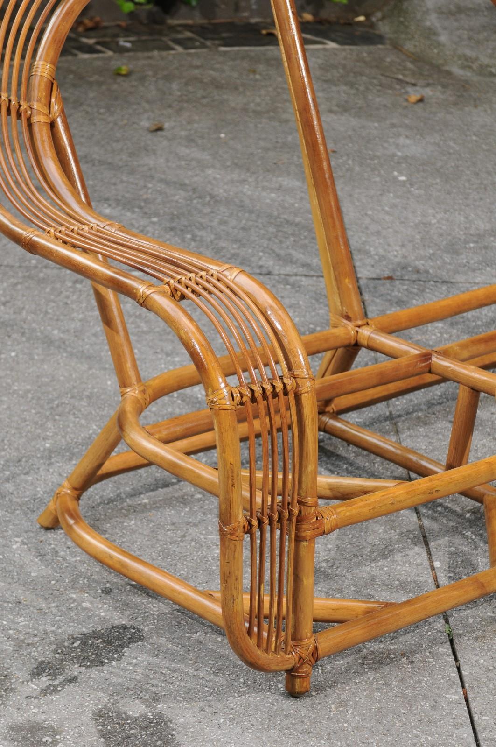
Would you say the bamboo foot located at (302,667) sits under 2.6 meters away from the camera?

yes

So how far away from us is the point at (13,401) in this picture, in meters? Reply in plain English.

I'd say 2.66 meters.

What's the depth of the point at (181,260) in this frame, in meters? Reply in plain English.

1.77 meters or so.

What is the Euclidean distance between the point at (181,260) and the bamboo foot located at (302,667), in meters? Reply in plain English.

I get 0.55 meters.

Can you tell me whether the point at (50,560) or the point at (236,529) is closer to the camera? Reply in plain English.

The point at (236,529).

